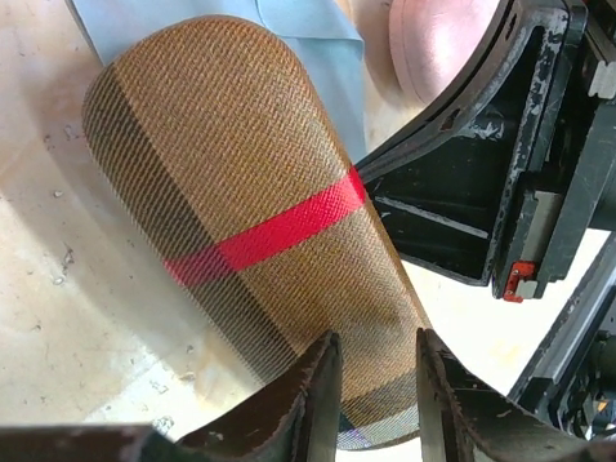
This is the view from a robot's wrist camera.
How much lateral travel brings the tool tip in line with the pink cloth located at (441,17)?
Right by 29 mm
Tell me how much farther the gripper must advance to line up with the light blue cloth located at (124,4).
About 88 mm
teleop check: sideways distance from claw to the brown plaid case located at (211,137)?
Left by 40 mm
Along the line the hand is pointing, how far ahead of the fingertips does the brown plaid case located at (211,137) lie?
About 20 mm
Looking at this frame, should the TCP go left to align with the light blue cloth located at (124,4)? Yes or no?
Yes
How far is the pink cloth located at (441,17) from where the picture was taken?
About 235 mm
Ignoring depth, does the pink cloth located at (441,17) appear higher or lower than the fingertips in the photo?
Higher
